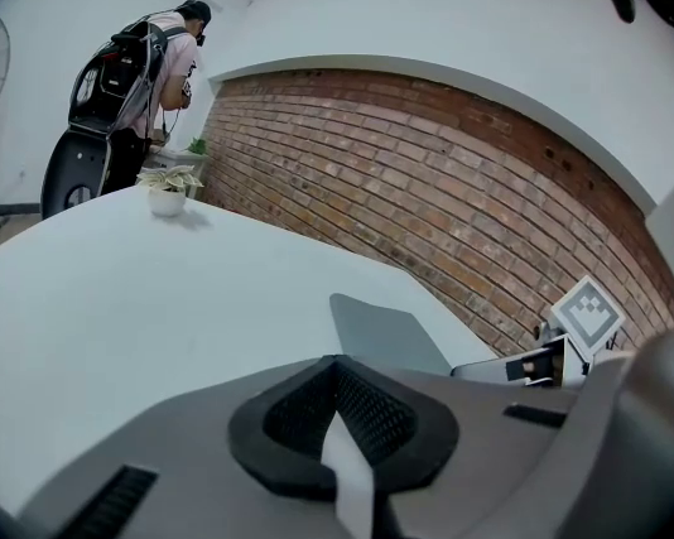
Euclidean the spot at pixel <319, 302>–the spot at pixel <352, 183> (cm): 60.5
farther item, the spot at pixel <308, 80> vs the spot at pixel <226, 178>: spot at pixel <226, 178>
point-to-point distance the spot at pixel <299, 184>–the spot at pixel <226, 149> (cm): 81.8
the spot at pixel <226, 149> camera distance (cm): 109.7
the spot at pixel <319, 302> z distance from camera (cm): 25.2
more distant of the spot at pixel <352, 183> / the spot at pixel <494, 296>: spot at pixel <352, 183>
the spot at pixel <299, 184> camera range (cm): 82.9
